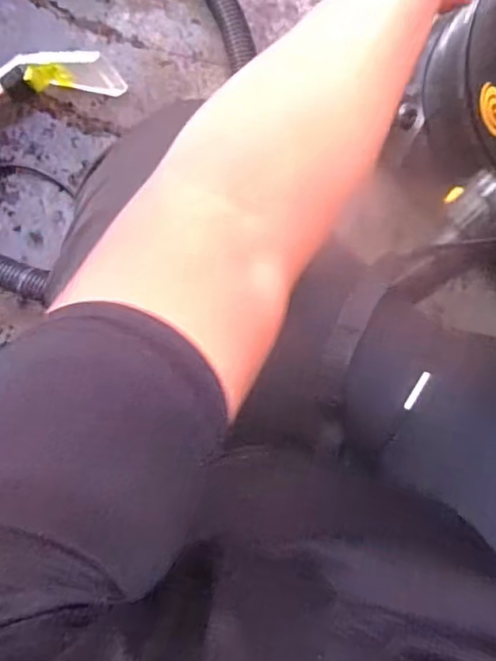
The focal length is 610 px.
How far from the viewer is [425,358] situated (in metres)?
0.49

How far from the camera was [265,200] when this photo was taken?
0.32 m

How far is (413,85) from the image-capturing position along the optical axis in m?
0.70

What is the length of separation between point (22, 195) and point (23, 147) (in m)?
0.07

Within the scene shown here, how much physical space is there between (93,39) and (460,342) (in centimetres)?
64.8

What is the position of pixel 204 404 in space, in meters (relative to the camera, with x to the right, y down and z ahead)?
(-0.017, 0.029, 0.249)

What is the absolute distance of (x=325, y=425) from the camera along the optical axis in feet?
1.55

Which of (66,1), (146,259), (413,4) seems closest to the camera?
(146,259)

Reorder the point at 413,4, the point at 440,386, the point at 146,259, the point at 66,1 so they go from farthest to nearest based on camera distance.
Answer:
the point at 66,1 > the point at 440,386 > the point at 413,4 > the point at 146,259

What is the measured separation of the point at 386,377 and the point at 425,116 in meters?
0.38

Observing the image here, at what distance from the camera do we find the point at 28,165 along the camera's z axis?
2.770 feet

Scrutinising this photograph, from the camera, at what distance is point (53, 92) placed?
81.1cm

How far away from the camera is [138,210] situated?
314mm

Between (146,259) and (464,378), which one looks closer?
(146,259)

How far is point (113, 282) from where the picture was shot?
0.949 ft

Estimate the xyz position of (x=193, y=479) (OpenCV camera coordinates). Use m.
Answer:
(-0.020, 0.055, 0.236)

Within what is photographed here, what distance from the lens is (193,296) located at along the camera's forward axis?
29.2cm

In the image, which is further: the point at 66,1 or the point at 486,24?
the point at 66,1

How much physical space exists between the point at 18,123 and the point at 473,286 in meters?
0.67

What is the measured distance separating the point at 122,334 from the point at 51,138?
2.281ft

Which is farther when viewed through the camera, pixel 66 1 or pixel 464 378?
pixel 66 1

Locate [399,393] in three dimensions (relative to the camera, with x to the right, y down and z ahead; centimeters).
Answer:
(12.1, 4.8, 49.2)

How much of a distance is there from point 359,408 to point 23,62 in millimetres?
631
